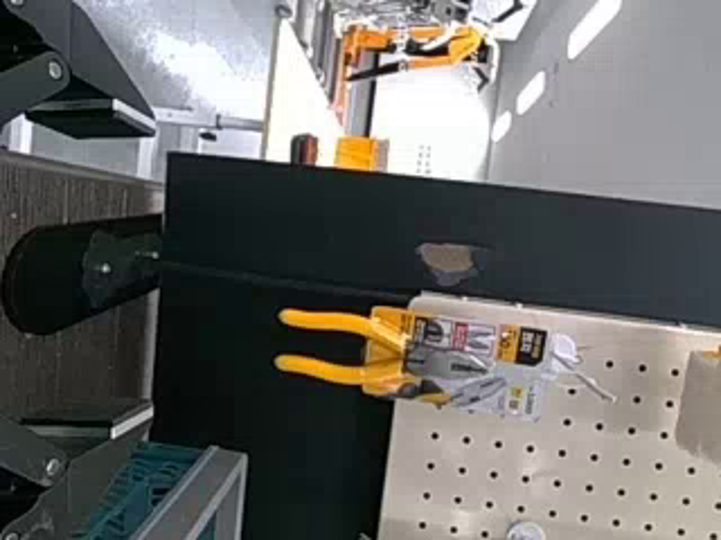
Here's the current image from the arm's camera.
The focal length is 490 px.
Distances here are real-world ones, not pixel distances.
Straight-line distance, point x=156, y=43 to point x=476, y=399: one thousand nine hundred fifty-one millimetres.
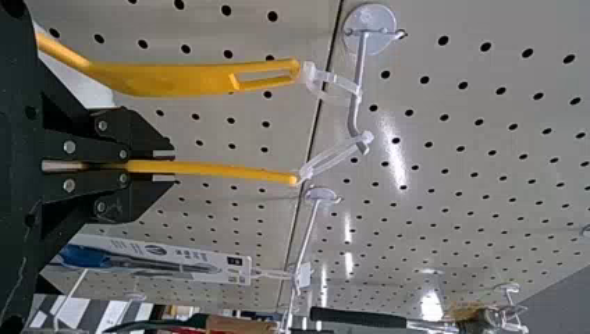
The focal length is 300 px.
Straight-line distance, point x=361, y=14 to point x=252, y=284: four hundred forty-four millimetres.
